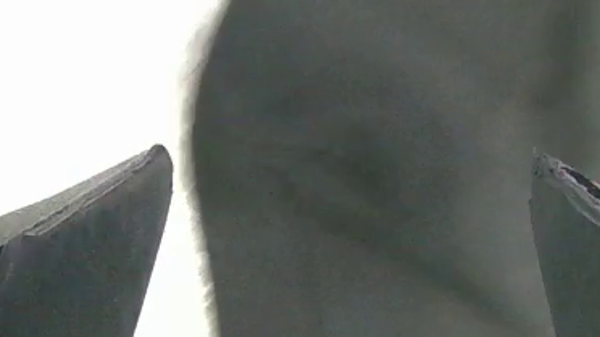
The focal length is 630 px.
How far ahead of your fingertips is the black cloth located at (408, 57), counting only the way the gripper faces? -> Looks like 0.069 metres.
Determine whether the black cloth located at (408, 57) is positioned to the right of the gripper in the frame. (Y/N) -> Y
